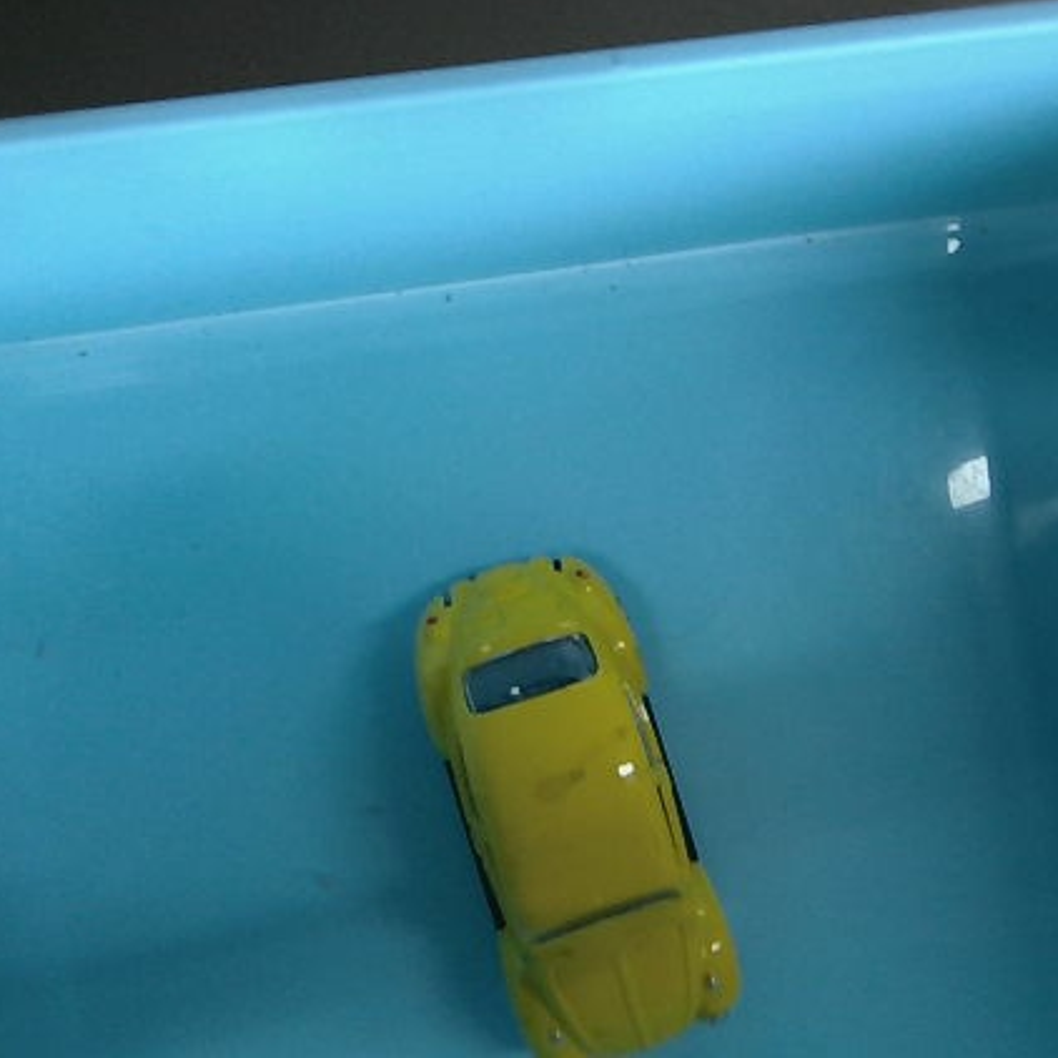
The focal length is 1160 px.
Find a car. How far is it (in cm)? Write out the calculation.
Position in the image: (618, 951)
Opposite edges: (467, 840), (672, 774)
Span in pixels = sqrt((672 - 467)^2 + (840 - 774)^2) = 215 px
Real span: about 4.3 cm
Distance from the camera = focal length * real span / span in pixels = 1160 * 4.3 / 215 = 23.2 cm
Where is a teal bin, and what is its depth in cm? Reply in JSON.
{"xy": [933, 354], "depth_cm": 27.5}
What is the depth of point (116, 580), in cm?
25.5
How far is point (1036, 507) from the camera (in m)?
0.275
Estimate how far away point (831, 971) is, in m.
0.265
